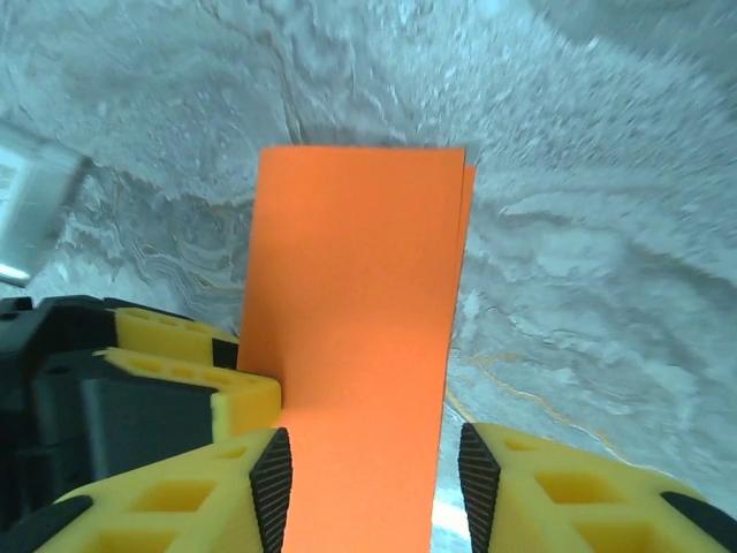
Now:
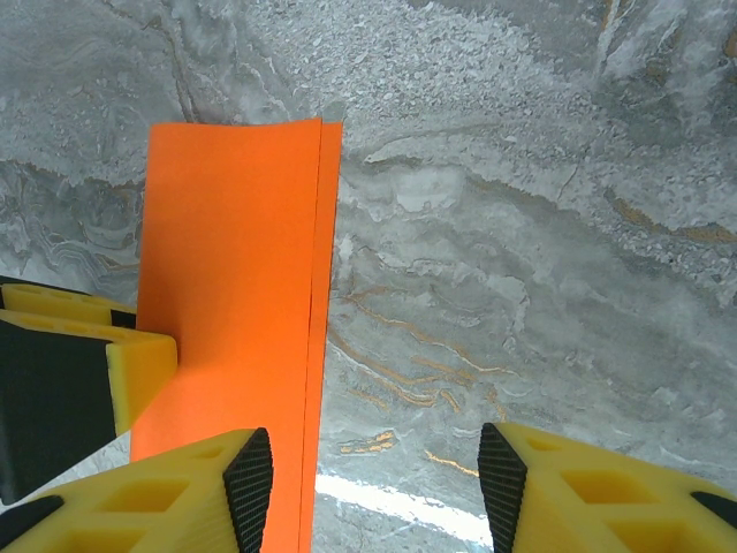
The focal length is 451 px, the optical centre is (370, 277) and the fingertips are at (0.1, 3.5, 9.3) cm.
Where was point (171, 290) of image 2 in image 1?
[276, 329]
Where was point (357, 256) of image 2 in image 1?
[484, 316]
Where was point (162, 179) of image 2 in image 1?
[272, 204]
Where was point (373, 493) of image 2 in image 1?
out of view
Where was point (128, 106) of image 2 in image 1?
[230, 123]
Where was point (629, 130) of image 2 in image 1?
out of view
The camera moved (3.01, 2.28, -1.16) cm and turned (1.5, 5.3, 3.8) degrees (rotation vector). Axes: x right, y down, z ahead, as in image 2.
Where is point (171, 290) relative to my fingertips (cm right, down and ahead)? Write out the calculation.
In image 1: (276, 329)
Lens distortion: small
With the camera's turn undone = (276, 329) rotated by (-1.5, -5.3, -3.8) degrees = (235, 350)
Disparity in x = 235 − 171 = 64 px
Pixels from centre = 235 − 370 = -135 px
Depth = (focal length × move right − pixels from centre × move ahead) ÷ disparity = (451 × 3.01 − (-135) × (-1.16)) ÷ 64 = (1357.51 − 156.6) ÷ 64 = 1200.91 ÷ 64 = 18.8 cm
Right of the camera = (x − centre x) × depth ÷ focal length = (171 − 370) × 18.8 ÷ 451 = -8.3 cm
Down from the camera = (y − centre y) × depth ÷ focal length = (290 − 277) × 18.8 ÷ 451 = 0.5 cm
Offset = (right, down, depth) − fingertips = (-8.3, 0.5, 18.8) − (0.1, 3.5, 9.3) = (-8.4, -3.0, 9.5) cm
Would closing now pinch that exact spot? no
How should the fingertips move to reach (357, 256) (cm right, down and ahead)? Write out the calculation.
In image 1: (484, 316)
Lens distortion: small
With the camera's turn undone = (484, 316) rotated by (-1.5, -5.3, -3.8) degrees = (443, 321)
Disparity in x = 443 − 357 = 86 px
Pixels from centre = 443 − 370 = 73 px
Depth = (focal length × move right − pixels from centre × move ahead) ÷ disparity = (451 × 3.01 − 73 × (-1.16)) ÷ 86 = (1357.51 − (-84.68)) ÷ 86 = 1442.19 ÷ 86 = 16.8 cm
Right of the camera = (x − centre x) × depth ÷ focal length = (357 − 370) × 16.8 ÷ 451 = -0.5 cm
Down from the camera = (y − centre y) × depth ÷ focal length = (256 − 277) × 16.8 ÷ 451 = -0.8 cm
Offset = (right, down, depth) − fingertips = (-0.5, -0.8, 16.8) − (0.1, 3.5, 9.3) = (-0.6, -4.3, 7.5) cm
Would closing now pinch that exact spot? no
